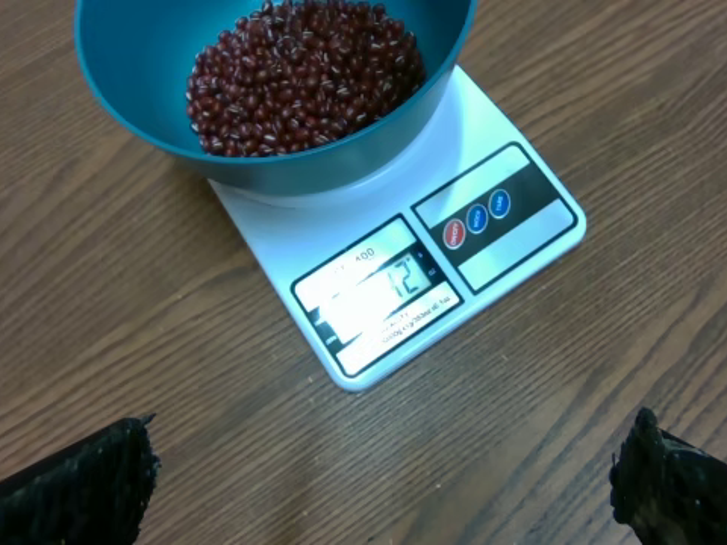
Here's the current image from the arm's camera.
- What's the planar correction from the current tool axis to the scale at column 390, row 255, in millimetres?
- Left by 2 millimeters, then down by 29 millimeters
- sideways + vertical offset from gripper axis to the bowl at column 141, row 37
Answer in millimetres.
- Left by 122 millimeters, then up by 71 millimeters
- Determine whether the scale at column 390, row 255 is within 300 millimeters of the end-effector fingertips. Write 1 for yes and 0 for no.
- 1
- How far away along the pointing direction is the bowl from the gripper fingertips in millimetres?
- 190 millimeters
